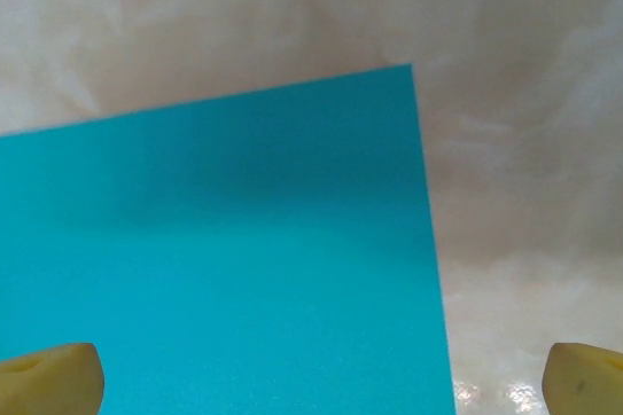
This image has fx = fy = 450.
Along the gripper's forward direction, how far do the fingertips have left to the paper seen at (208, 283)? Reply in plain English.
The axial distance from the jaws to the paper seen at (208, 283) is 1.7 inches.
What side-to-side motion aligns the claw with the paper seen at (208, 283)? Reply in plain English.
The lateral move that lines the hand up with the paper seen at (208, 283) is 1.4 inches to the left.
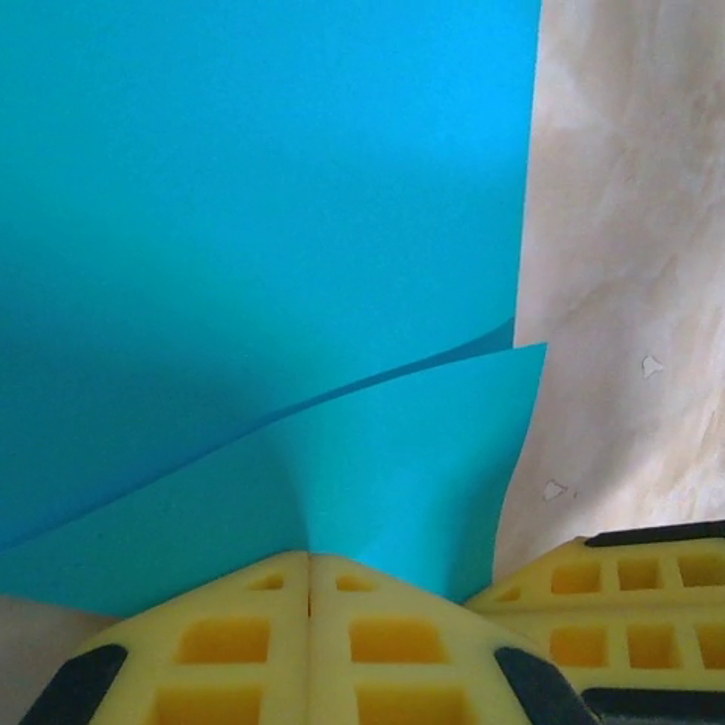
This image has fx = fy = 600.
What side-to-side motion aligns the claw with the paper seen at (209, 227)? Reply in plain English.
The lateral move that lines the hand up with the paper seen at (209, 227) is 0.5 inches to the left.
